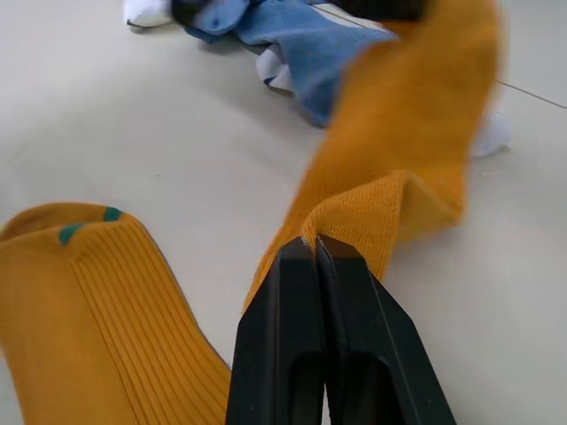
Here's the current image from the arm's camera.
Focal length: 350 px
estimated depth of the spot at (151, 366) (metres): 0.145
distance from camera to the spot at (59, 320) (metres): 0.157
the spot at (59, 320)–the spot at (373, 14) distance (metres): 0.199
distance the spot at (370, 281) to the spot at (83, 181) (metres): 0.211
